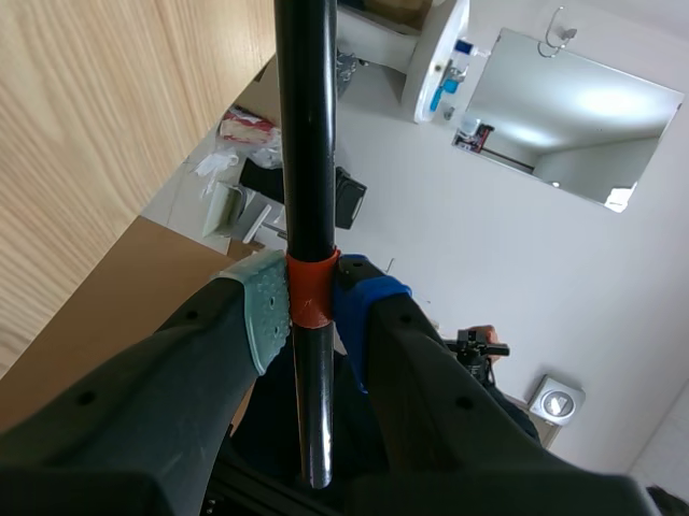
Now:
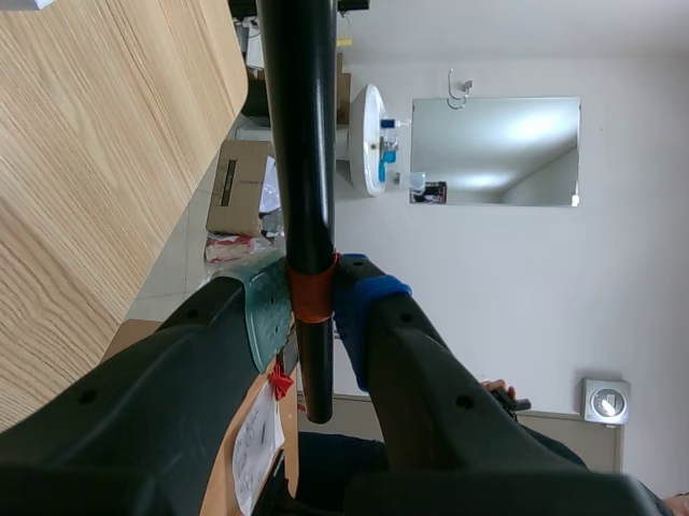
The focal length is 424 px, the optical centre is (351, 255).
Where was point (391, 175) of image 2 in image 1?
[444, 107]
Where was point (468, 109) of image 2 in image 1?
[557, 60]
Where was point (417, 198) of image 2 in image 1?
[459, 139]
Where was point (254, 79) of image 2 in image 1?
out of view
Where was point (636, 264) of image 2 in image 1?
[649, 291]
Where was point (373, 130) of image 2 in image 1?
[445, 49]
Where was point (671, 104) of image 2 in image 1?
out of view
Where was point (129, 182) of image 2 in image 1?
[91, 133]
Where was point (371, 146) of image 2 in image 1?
[436, 67]
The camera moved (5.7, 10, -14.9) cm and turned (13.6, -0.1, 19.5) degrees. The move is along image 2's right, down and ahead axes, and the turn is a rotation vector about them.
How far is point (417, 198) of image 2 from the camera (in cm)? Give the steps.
Same point in image 1: (459, 139)
Lens distortion: small
Without the rotation = (459, 139) rotated by (-13.6, 0.1, -19.5) degrees = (429, 213)
Shift in y = 213 - 198 = 15 px
Pixels from centre = 213 - 255 = -42 px
Depth = (focal length · move down - pixels from centre · move ahead) / shift = (424 · 10 - (-42) · (-14.9)) / 15 = (4240 - 625.8) / 15 = 3614.2 / 15 = 240.9 cm
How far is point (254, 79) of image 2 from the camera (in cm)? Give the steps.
Same point in image 1: out of view, so can't triangulate
Depth ≈ 208.4 cm
